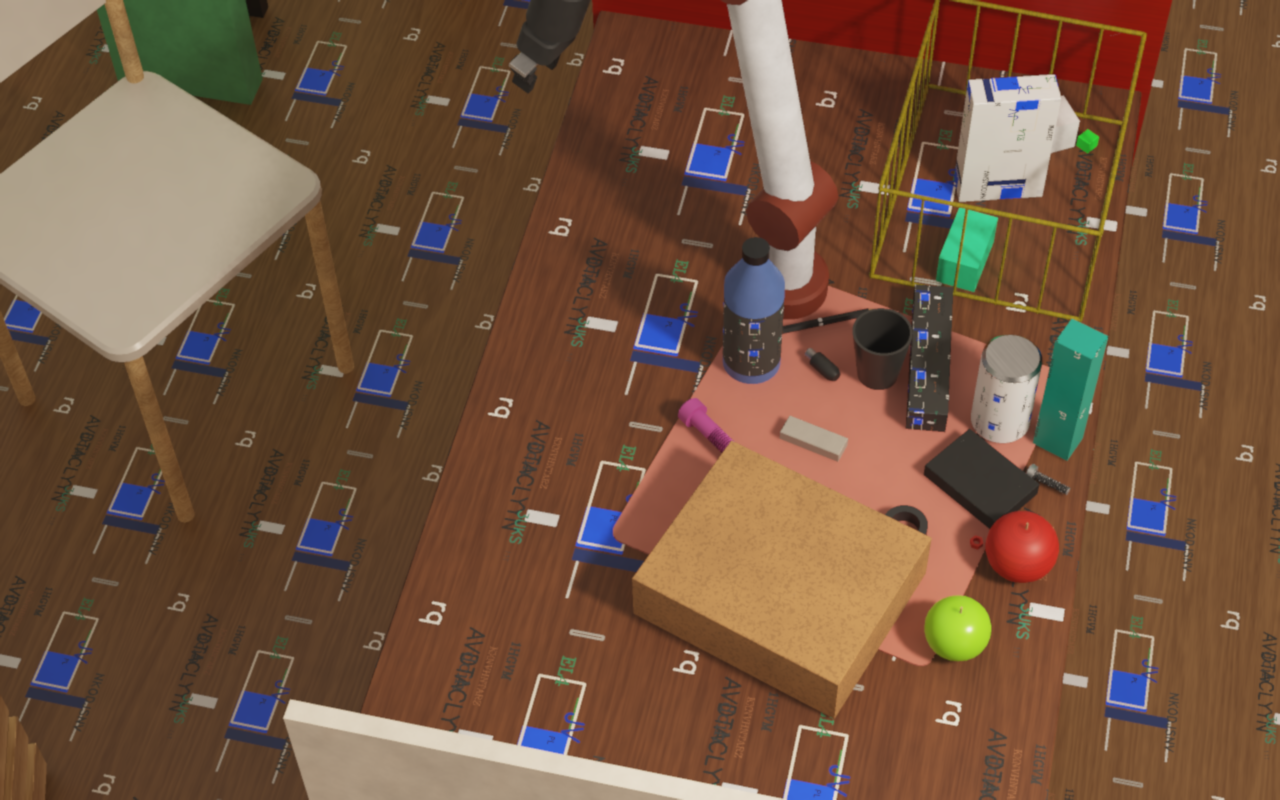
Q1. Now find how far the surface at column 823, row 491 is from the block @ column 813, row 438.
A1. 0.12 m

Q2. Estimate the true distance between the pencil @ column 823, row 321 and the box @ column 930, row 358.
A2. 0.14 m

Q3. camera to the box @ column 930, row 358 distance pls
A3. 2.49 m

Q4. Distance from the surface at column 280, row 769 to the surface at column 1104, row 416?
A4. 1.45 m

